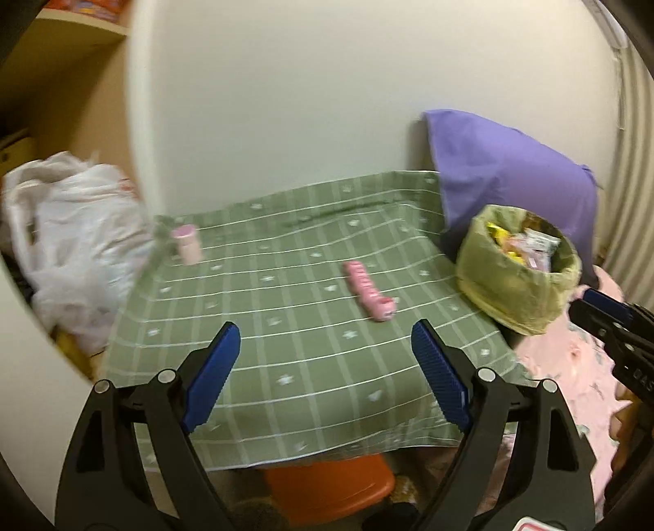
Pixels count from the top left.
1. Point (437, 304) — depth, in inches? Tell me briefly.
The range from the camera to point (437, 304) is 15.2 inches.
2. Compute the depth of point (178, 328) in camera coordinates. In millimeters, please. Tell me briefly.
Point (178, 328) lies at roughly 322 millimeters from the camera.
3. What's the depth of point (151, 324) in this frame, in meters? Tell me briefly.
Point (151, 324) sits 0.317 meters from the camera.
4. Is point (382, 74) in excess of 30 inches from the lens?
no
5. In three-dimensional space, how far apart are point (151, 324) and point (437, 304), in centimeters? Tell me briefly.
Measured point to point, point (151, 324) and point (437, 304) are 46.7 centimeters apart.
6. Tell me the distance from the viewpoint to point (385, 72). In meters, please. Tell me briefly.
Point (385, 72) has a depth from the camera of 0.403 meters.
